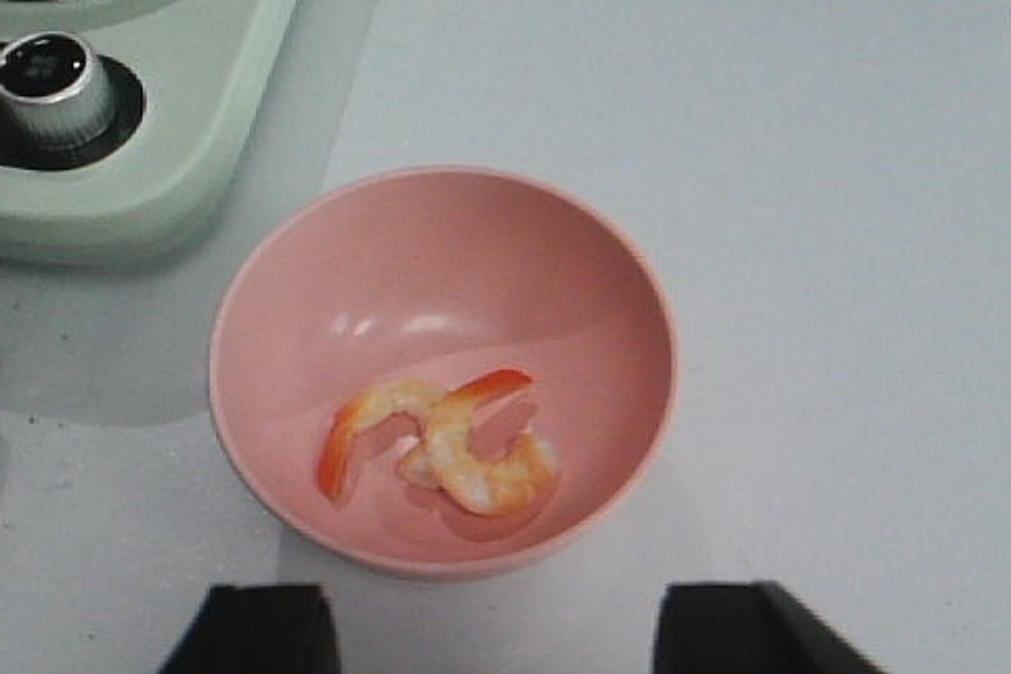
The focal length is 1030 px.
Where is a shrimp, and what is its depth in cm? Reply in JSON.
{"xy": [386, 397], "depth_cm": 33.7}
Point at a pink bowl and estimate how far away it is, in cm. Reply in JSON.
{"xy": [447, 271], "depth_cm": 34.1}
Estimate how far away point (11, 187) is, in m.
0.323
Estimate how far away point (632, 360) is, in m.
0.312
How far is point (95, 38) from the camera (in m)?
0.354
